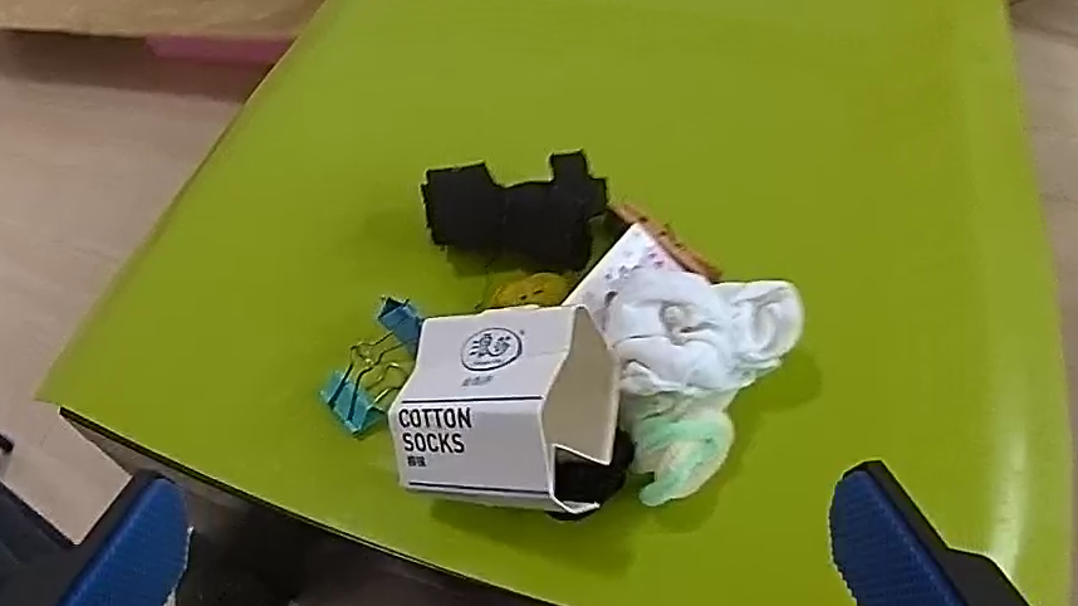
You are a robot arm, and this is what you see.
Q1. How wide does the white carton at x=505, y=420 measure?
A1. 72 millimetres

